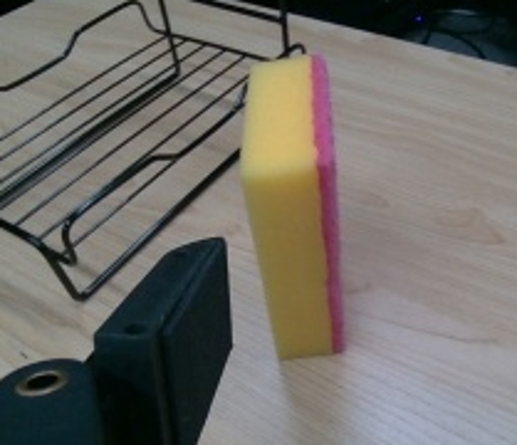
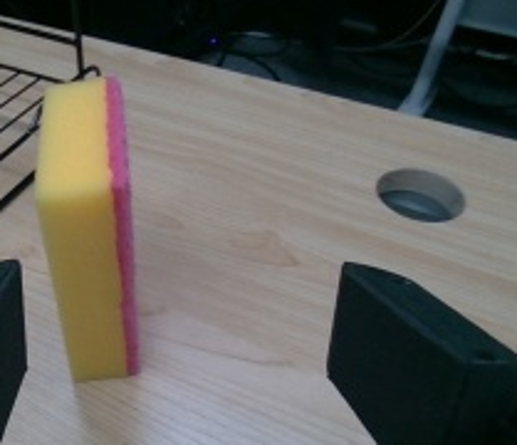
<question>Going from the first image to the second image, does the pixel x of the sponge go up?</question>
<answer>No</answer>
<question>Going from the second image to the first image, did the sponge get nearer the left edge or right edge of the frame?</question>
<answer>Right edge</answer>
